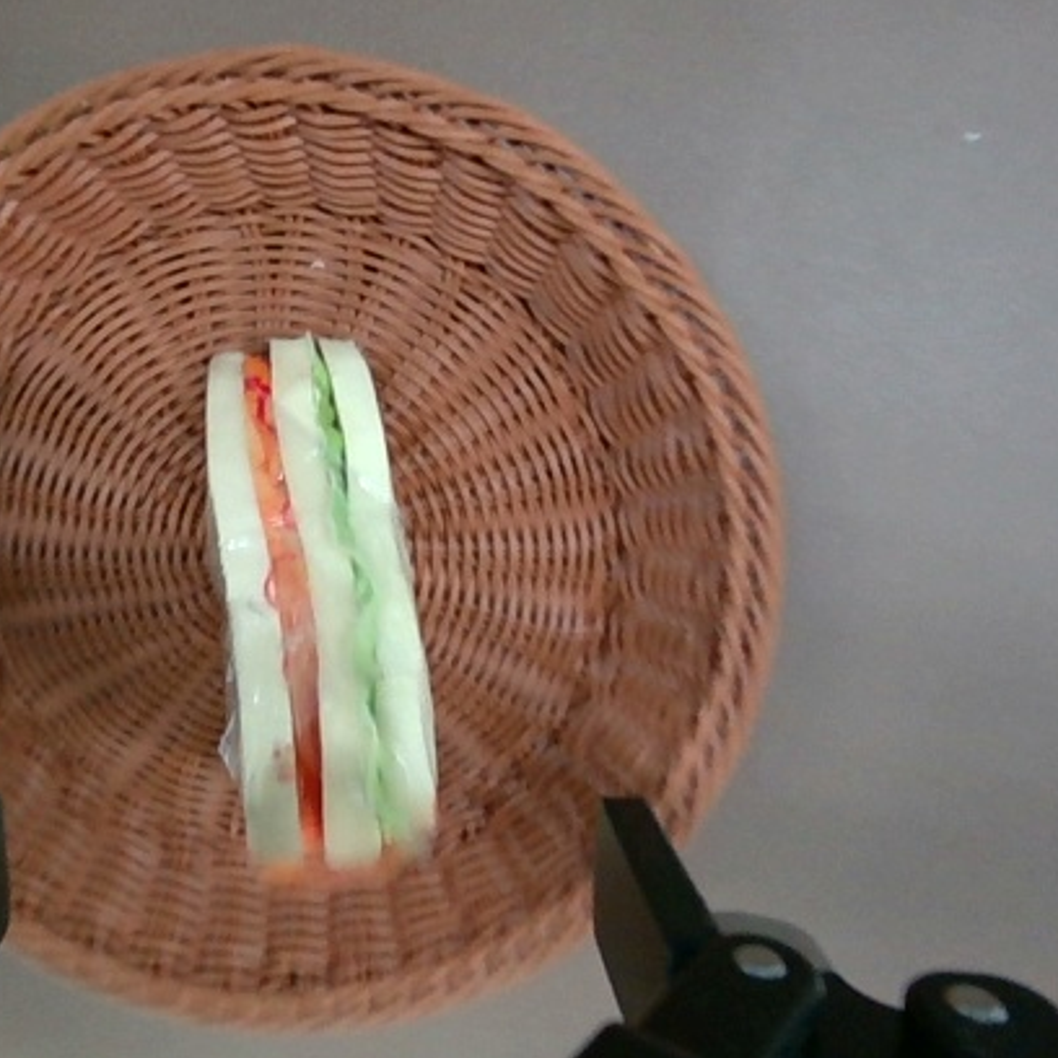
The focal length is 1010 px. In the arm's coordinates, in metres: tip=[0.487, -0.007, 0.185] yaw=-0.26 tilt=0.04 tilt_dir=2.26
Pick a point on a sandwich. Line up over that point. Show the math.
Sandwich: pixel (320, 608)
Going straight down, the gripper lands at: (341, 659)
Offset right in the image ≈ -0.006 m
Offset up in the image ≈ 0.011 m
Image right, in the arm's axes = (cos(yaw), sin(yaw)) = (cos(-0.26), sin(-0.26)) = (0.966, -0.257)
Image up, in the arm's axes = (-sin(yaw), cos(yaw)) = (0.257, 0.966)
Move = offset right × image right + offset up × image up = -0.006 × (0.966, -0.257) + 0.011 × (0.257, 0.966) = (-0.003, 0.012) m
New position = tip + move = (0.487, -0.007) + (-0.003, 0.012) = (0.484, 0.005) m
Length of the move = √((-0.003)² + 0.012²) = 0.012 m
Lined up before moving (within 0.02 m)? 0.012 < 0.02, so yes
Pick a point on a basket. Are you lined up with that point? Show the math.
Basket: pixel (584, 374)
Going straight down, the gripper lands at: (341, 659)
Offset right in the image ≈ 0.072 m
Offset up in the image ≈ 0.066 m
Image right, in the arm's axes = (cos(yaw), sin(yaw)) = (cos(-0.26), sin(-0.26)) = (0.966, -0.257)
Image up, in the arm's axes = (-sin(yaw), cos(yaw)) = (0.257, 0.966)
Move = offset right × image right + offset up × image up = 0.072 × (0.966, -0.257) + 0.066 × (0.257, 0.966) = (0.087, 0.045) m
New position = tip + move = (0.487, -0.007) + (0.087, 0.045) = (0.574, 0.038) m
Length of the move = √(0.087² + 0.045²) = 0.098 m
Lined up (within 0.02 m)? 0.098 ≥ 0.02, so no
